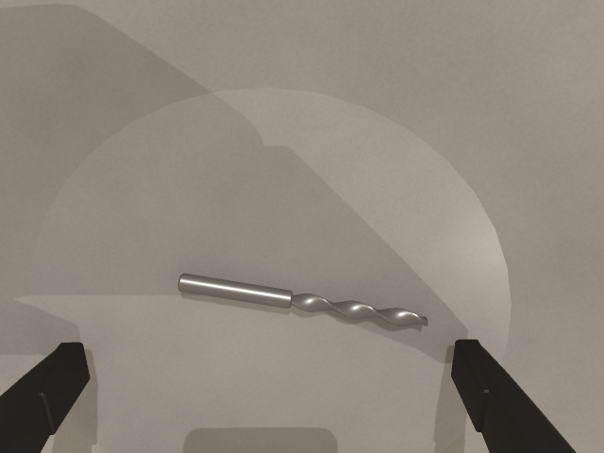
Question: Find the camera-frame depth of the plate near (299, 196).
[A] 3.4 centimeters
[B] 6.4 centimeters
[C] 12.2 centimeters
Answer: C

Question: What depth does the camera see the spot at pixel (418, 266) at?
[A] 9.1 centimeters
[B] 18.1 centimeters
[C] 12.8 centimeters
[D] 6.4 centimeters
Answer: C

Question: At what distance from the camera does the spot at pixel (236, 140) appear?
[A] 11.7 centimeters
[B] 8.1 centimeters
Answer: A

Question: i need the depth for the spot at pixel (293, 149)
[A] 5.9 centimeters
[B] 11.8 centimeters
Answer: B

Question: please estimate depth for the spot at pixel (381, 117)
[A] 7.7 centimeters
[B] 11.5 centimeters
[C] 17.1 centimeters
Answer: B

